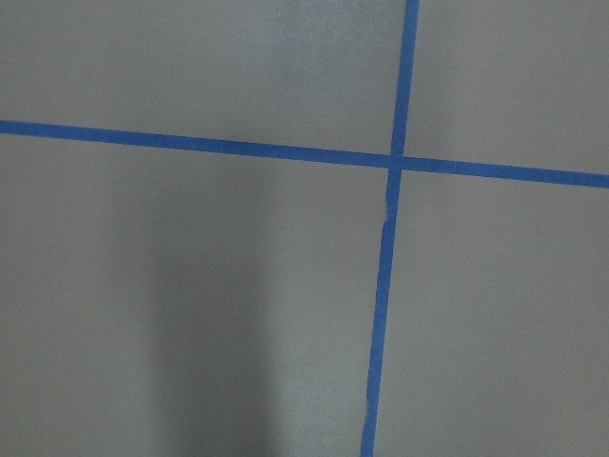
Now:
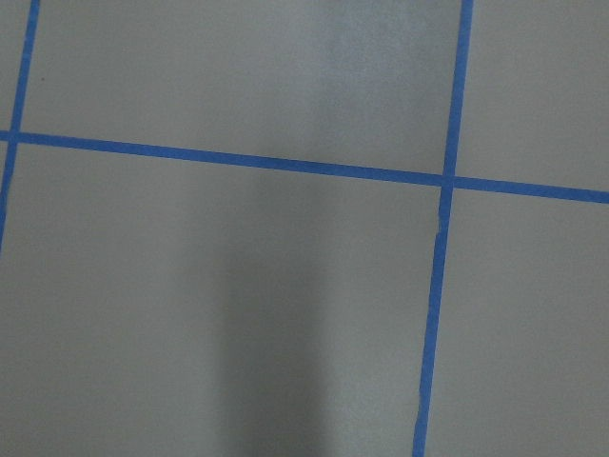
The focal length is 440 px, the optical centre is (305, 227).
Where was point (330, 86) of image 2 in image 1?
[266, 57]
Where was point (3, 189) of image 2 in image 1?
out of view
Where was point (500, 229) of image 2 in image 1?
[452, 215]
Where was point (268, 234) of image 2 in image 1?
[201, 225]
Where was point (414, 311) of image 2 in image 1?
[361, 305]
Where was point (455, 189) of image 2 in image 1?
[403, 171]
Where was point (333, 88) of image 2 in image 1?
[269, 59]
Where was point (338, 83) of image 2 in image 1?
[274, 54]
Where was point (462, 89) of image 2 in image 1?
[412, 61]
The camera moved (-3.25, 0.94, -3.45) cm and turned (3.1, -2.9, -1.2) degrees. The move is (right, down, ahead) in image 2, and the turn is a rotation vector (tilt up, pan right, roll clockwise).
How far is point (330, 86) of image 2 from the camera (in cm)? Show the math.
In image 1: (266, 57)
Lens distortion: small
With the camera's turn undone = (266, 57) rotated by (-3.1, 2.9, 1.2) degrees = (292, 84)
Disparity in x = 292 - 330 = -38 px
Pixels from centre = 292 - 305 = -13 px
Depth = (focal length * move right - pixels from centre * move ahead) / disparity = (440 * (-3.25) - (-13) * (-3.45)) / (-38) = (-1430 - 44.85) / (-38) = -1474.85 / (-38) = 38.8 cm
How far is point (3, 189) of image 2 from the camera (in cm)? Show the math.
In image 1: out of view, so can't triangulate
Estimated depth ~ 40.7 cm
